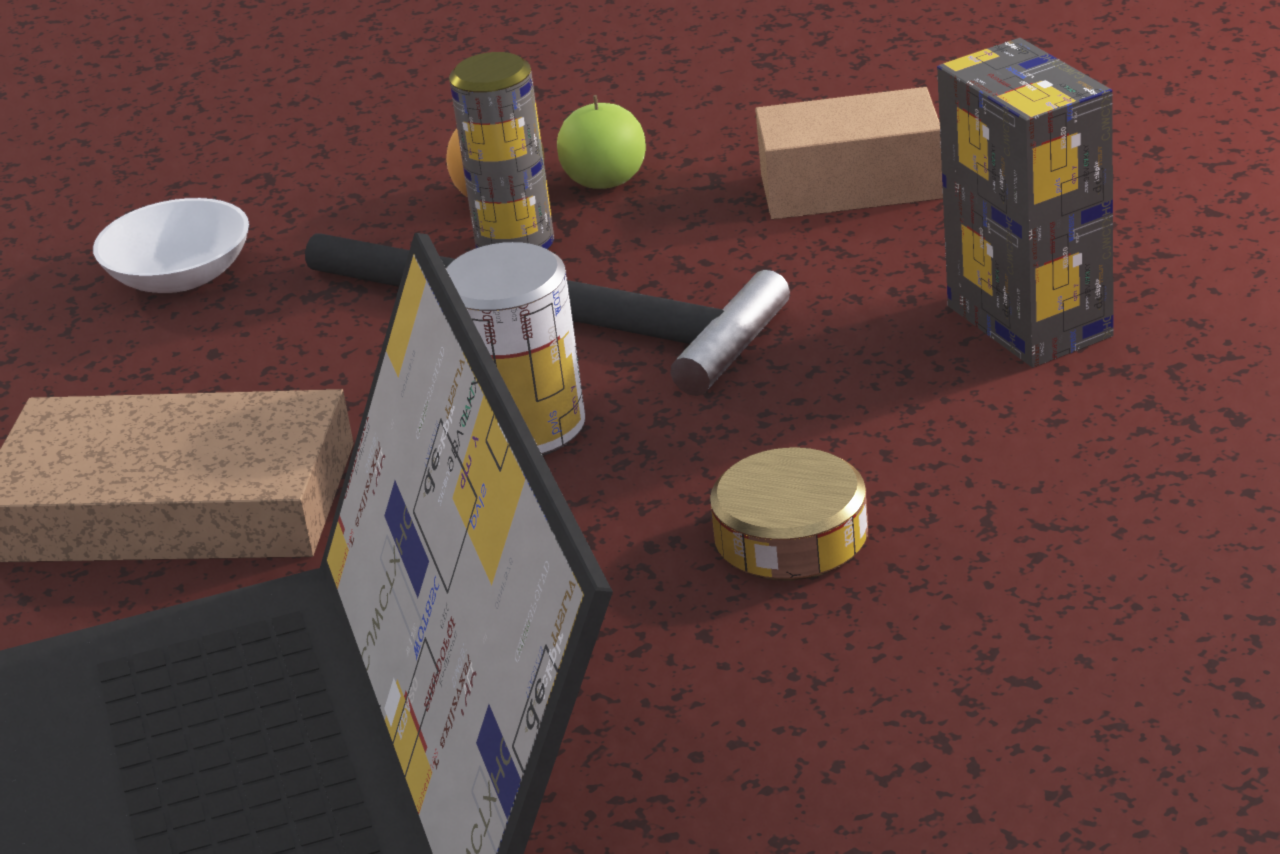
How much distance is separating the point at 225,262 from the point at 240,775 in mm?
522

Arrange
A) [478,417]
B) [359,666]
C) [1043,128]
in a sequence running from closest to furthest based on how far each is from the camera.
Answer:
[478,417]
[359,666]
[1043,128]

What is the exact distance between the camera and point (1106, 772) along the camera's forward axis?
49.78 inches

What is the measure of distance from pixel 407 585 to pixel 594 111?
572 millimetres

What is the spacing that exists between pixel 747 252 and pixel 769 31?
0.34 m

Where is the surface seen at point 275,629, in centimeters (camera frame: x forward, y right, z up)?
(140.8, -19.6, -10.9)

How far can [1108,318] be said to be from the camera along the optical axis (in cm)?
158.2

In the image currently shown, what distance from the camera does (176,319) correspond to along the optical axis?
1728mm

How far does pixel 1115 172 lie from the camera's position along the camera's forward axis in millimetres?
1764

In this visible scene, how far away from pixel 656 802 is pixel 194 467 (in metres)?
0.38

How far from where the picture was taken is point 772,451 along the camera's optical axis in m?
1.46

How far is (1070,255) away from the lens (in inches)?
60.78

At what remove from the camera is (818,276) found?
168.9 centimetres

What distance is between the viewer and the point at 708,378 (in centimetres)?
157.1

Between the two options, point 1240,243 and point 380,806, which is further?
point 1240,243

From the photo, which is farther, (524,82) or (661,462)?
(524,82)

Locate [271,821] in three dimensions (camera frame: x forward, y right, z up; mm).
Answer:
(1277, -180, -192)
